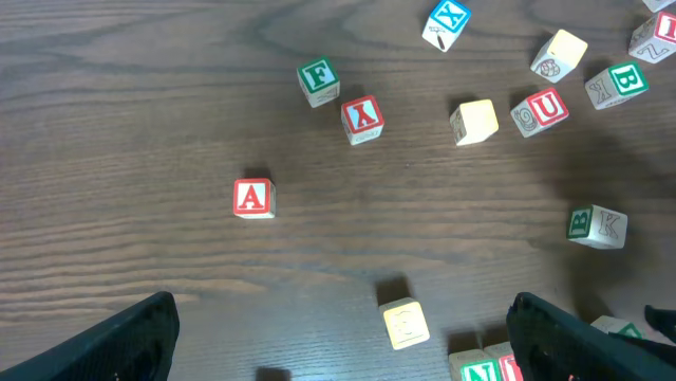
<question>The green-faced cube @ (318, 75) wider than 50 mm?</question>
<answer>No.</answer>
<question>in the photo, does the red-lettered cube @ (255, 199) have to go down or up to get to the green-faced cube @ (318, 75)?</question>
<answer>Up.</answer>
<question>Would the red-lettered cube @ (255, 199) turn out narrow enough for fingers spreading to 16 mm?</question>
<answer>No.</answer>
